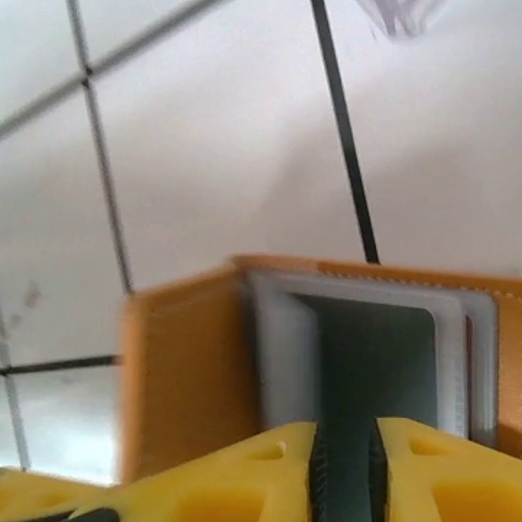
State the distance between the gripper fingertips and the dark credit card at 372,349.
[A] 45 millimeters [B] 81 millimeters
A

